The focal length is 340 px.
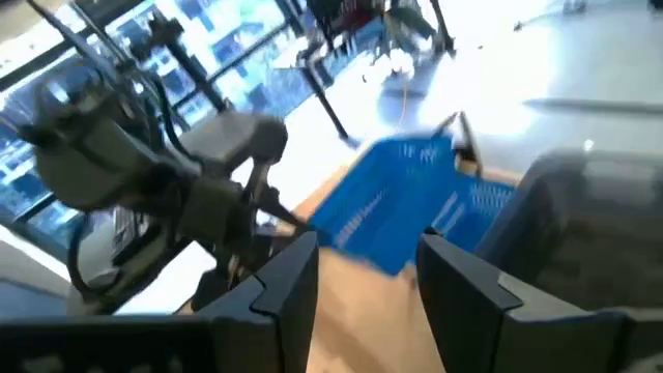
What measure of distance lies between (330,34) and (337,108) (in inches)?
49.99

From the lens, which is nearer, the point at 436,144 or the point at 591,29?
the point at 436,144

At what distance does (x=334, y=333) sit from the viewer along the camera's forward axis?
52.4 centimetres

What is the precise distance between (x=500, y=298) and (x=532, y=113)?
2.283 meters

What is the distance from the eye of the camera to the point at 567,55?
2.256 metres

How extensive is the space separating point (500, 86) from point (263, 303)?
8.858ft

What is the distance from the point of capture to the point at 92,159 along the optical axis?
25.5cm

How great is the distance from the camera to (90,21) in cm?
302.2

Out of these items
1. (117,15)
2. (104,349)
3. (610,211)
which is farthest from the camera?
(117,15)

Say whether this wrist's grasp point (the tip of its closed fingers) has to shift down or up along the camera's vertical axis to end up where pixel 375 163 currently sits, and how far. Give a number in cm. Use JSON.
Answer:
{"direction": "up", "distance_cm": 4.9}

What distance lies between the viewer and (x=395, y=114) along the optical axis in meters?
2.854

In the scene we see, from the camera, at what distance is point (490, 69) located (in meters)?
2.612

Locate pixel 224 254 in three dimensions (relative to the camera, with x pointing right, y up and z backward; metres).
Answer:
(-0.107, -0.062, -0.316)

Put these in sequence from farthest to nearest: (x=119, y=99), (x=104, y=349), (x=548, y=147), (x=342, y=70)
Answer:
(x=342, y=70) → (x=548, y=147) → (x=119, y=99) → (x=104, y=349)

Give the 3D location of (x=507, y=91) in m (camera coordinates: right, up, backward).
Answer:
(1.159, 0.661, -2.291)

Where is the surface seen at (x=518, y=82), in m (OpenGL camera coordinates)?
(1.248, 0.731, -2.309)

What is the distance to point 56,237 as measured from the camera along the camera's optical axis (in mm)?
3168

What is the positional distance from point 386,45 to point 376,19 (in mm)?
746

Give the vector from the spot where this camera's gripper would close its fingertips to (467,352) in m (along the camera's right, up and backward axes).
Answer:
(0.018, -0.017, 0.036)

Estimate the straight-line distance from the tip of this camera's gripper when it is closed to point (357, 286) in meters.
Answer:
0.482

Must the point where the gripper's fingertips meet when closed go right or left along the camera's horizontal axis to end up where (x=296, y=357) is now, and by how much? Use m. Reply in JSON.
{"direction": "left", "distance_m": 0.020}

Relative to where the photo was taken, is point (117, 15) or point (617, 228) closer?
point (617, 228)

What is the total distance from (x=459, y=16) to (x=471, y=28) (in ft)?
0.586

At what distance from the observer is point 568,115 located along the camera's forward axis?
184.0 centimetres

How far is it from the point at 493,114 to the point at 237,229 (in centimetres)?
222.6

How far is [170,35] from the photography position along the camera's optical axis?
115.6cm

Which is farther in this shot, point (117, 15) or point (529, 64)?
point (117, 15)
